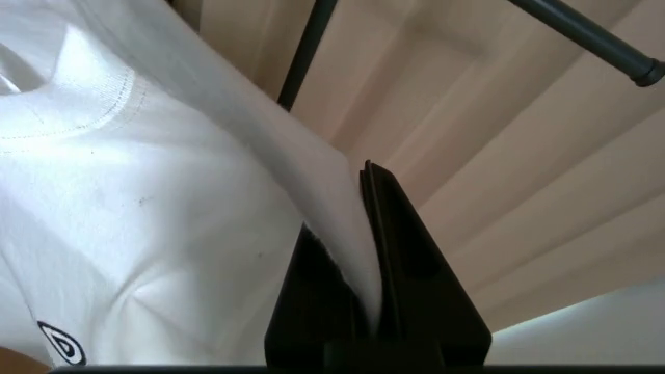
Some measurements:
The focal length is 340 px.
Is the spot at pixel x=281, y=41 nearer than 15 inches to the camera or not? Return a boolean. False
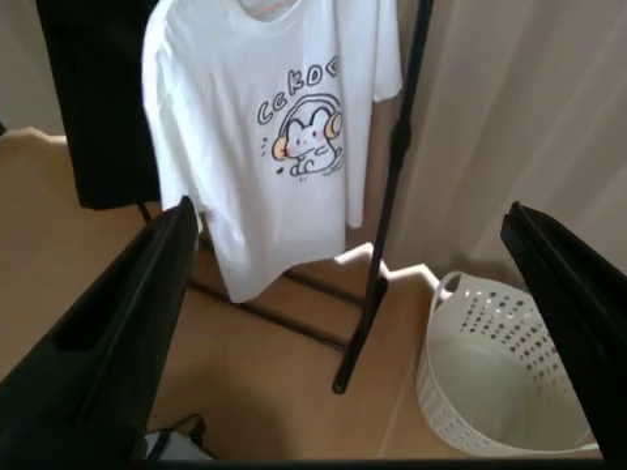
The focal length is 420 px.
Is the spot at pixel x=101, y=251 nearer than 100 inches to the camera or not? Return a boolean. True
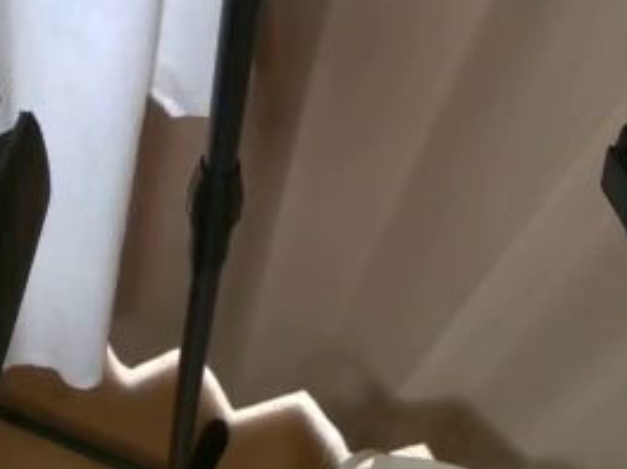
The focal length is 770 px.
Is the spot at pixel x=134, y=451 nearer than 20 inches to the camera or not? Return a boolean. False
